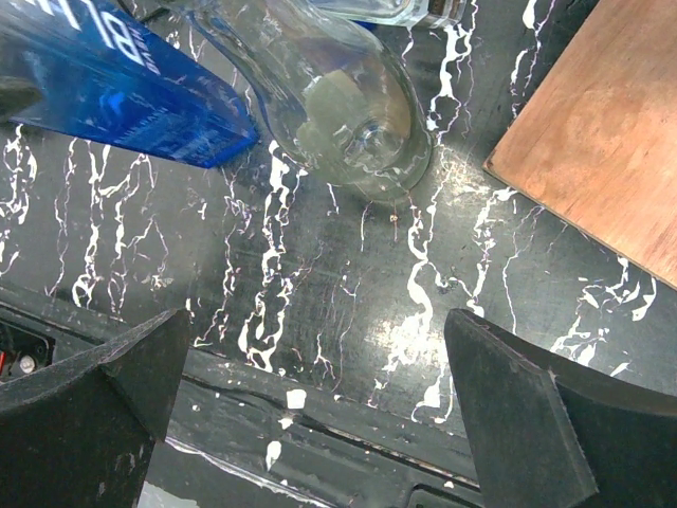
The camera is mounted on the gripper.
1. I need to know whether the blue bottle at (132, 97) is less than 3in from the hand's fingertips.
no
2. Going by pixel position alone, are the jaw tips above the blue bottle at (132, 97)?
no
